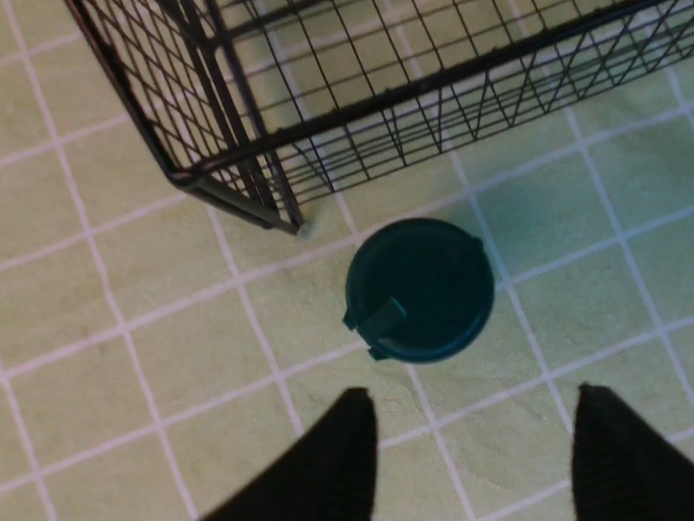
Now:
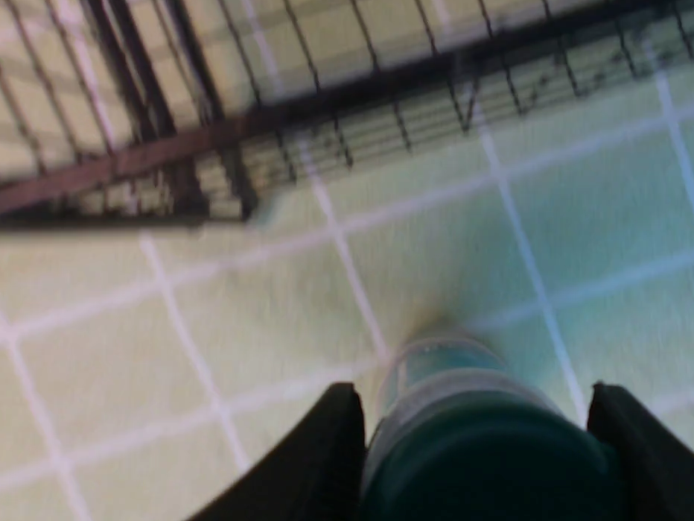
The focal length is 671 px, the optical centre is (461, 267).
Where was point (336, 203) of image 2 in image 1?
[356, 216]
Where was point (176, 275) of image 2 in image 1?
[246, 276]
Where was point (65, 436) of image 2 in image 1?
[168, 398]
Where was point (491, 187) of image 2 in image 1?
[465, 200]
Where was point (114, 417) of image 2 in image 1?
[204, 381]
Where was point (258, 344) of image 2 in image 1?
[305, 322]
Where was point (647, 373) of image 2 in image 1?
[585, 326]
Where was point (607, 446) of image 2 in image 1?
on the gripper
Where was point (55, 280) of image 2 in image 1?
[160, 285]
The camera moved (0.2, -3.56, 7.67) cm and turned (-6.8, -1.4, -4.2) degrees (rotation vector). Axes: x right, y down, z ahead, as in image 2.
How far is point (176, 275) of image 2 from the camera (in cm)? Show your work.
Match in image 1: (246, 276)
Lens distortion: small
Corrected for the turn = (246, 276) rotated by (6.8, 1.4, 4.2) degrees = (265, 181)
Shift in y = 181 − 275 = -94 px
Pixels from centre = 181 − 267 = -86 px
Depth = (focal length × move down − pixels from centre × move ahead) ÷ shift = (671 × (-3.56) − (-86) × 7.67) ÷ (-94) = (-2388.76 − (-659.62)) ÷ (-94) = -1729.14 ÷ (-94) = 18.4 cm
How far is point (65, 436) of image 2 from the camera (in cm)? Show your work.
Match in image 1: (168, 398)
Lens distortion: small
Corrected for the turn = (168, 398) rotated by (6.8, 1.4, 4.2) degrees = (186, 295)
Shift in y = 295 − 436 = -141 px
Pixels from centre = 295 − 267 = 28 px
Depth = (focal length × move down − pixels from centre × move ahead) ÷ shift = (671 × (-3.56) − 28 × 7.67) ÷ (-141) = (-2388.76 − 214.76) ÷ (-141) = -2603.52 ÷ (-141) = 18.5 cm
